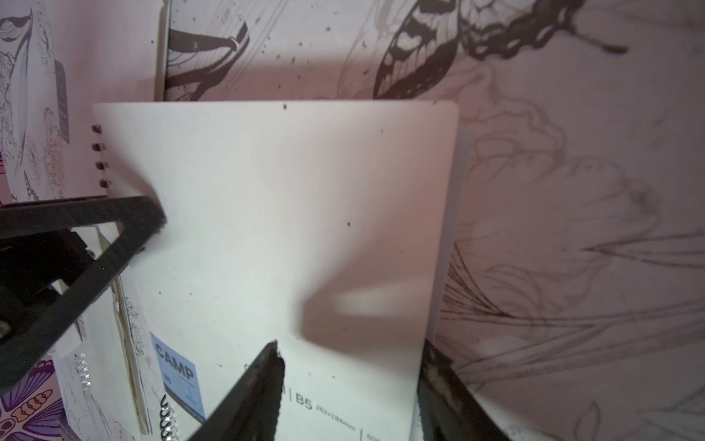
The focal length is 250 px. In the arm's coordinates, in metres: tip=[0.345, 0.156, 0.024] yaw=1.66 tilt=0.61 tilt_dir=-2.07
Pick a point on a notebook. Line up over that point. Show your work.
Notebook: pixel (305, 183)
Where the gripper would land: (356, 347)
Error right in the image ≈ -0.015 m
Error up in the image ≈ 0.062 m
Image right, in the arm's axes = (cos(yaw), sin(yaw)) = (cos(1.66), sin(1.66)) = (-0.089, 0.996)
Image up, in the arm's axes = (-sin(yaw), cos(yaw)) = (-0.996, -0.089)
Move = error right · image right + error up · image up = -0.015 · (-0.089, 0.996) + 0.062 · (-0.996, -0.089) = (-0.060, -0.020) m
Target = tip + move = (0.345, 0.156) + (-0.060, -0.020) = (0.285, 0.136) m
Distance to move = √((-0.060)² + (-0.020)²) = 0.063 m
Lined up before the move (within 0.02 m)? 0.063 ≥ 0.02, so no
